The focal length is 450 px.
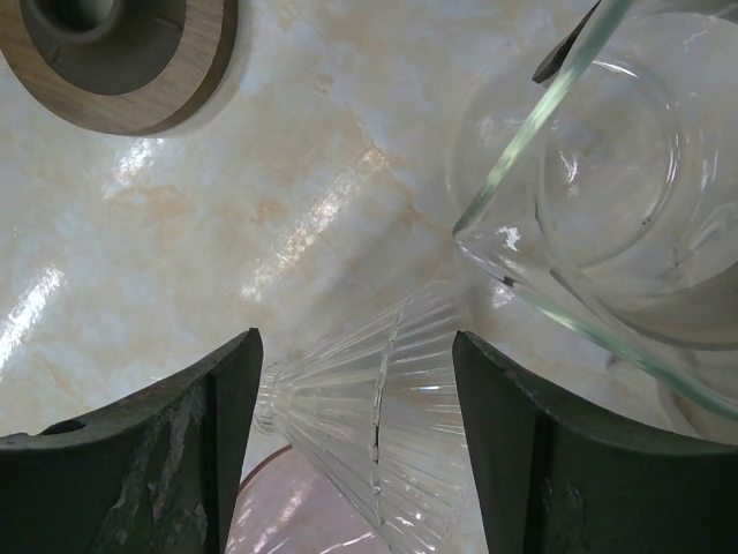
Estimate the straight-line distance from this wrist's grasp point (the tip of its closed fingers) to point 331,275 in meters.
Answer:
0.056

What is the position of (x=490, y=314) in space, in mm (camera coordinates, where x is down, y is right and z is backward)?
(14, 52, -194)

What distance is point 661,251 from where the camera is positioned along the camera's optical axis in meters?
0.179

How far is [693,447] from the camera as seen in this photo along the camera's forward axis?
0.198 feet

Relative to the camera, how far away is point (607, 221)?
0.587 feet

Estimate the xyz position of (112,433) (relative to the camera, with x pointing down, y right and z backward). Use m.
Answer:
(0.023, -0.039, -0.069)

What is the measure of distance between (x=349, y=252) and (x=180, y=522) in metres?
0.129

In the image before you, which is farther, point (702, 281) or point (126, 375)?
point (126, 375)

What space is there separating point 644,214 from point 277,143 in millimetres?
151

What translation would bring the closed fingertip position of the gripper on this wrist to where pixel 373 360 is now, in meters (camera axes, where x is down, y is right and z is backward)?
(0.015, 0.006, -0.053)

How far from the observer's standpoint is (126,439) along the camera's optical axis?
0.066 m

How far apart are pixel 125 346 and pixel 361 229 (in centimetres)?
13.2

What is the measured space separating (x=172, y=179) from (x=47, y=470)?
17.2cm

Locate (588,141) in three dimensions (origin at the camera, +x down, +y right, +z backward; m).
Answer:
(-0.054, 0.085, -0.173)

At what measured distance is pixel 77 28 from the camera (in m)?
0.173

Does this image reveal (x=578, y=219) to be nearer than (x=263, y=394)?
Yes

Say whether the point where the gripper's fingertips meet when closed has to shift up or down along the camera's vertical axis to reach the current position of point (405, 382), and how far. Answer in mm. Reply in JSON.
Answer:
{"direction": "down", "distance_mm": 25}

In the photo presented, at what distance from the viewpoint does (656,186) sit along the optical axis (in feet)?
0.570

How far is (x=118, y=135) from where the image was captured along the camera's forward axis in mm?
197

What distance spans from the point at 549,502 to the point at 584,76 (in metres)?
0.156

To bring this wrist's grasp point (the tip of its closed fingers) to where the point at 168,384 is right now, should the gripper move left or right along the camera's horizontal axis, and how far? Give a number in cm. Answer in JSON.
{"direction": "left", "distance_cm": 3.9}

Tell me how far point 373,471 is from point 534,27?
0.198 metres

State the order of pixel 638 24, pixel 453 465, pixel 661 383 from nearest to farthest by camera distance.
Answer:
pixel 638 24 < pixel 661 383 < pixel 453 465

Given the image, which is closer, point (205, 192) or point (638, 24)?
point (638, 24)

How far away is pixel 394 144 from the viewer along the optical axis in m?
0.183

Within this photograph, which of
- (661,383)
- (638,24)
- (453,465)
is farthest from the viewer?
(453,465)

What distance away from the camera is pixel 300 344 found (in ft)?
0.682
